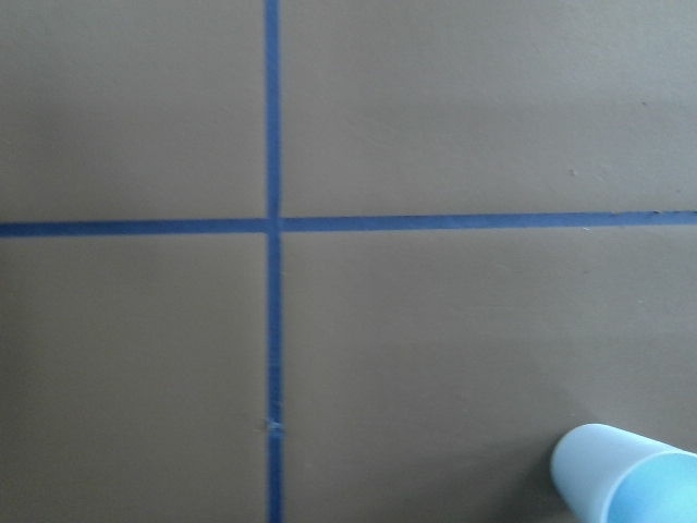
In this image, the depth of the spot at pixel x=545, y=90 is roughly 355 mm.
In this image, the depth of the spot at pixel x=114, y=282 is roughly 335 mm.
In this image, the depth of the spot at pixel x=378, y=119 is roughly 348 mm.
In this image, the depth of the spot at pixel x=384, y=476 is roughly 340 mm.
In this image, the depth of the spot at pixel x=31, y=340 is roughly 331 mm.
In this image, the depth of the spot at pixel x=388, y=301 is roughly 344 mm.
